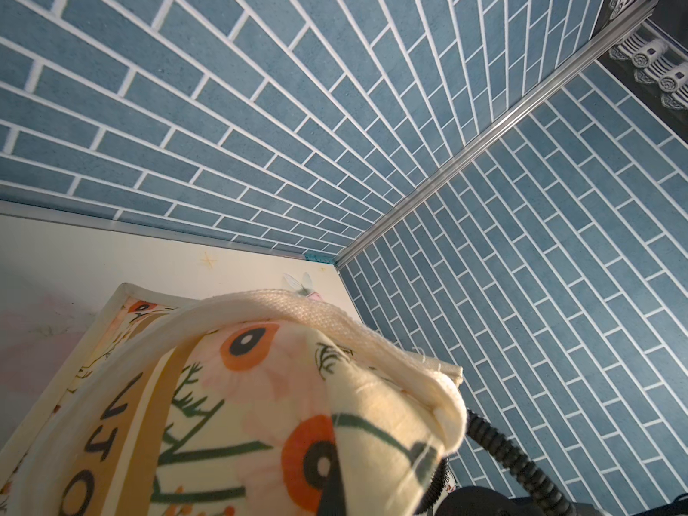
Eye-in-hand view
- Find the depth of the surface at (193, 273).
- 0.503 m.
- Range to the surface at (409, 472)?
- 0.067 m.
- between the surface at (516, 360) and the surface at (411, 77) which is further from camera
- The surface at (516, 360).
